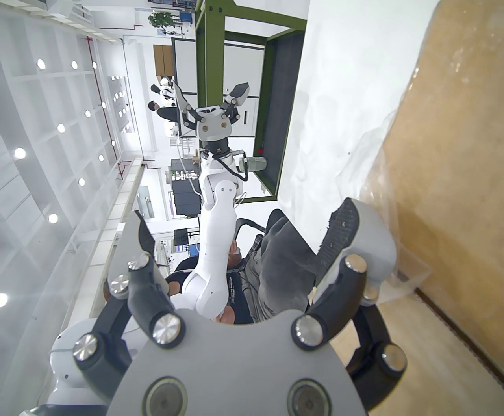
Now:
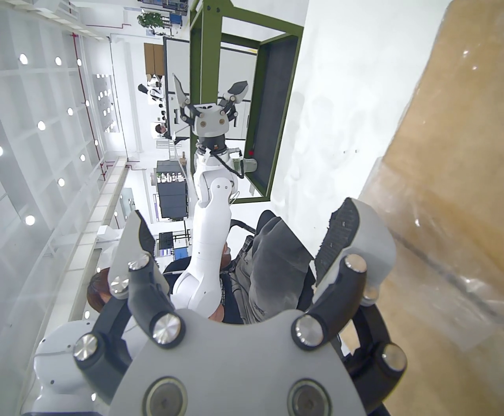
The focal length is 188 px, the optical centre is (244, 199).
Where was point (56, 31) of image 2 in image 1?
[71, 36]
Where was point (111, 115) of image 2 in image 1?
[127, 116]
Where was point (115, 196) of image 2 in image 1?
[132, 194]
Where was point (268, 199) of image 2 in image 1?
[276, 199]
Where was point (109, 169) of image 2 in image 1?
[126, 168]
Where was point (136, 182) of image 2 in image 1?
[151, 180]
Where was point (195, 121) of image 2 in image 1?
[197, 126]
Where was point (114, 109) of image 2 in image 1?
[129, 110]
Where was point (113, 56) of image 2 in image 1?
[126, 57]
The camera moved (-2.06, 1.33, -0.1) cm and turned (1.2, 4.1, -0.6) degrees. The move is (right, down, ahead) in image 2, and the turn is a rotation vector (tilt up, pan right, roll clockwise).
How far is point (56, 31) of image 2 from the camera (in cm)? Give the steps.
Match in image 1: (71, 36)
Lens distortion: too large to triangulate
Depth ≈ 420.6 cm
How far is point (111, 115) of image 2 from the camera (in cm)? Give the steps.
Match in image 1: (127, 116)
Lens distortion: small
Corrected for the turn = (127, 116) rotated by (-1.2, -4.1, 0.6) degrees = (110, 115)
Parallax in x = 110 - 111 = -1 px, too small to triangulate
Depth ≈ 595.0 cm
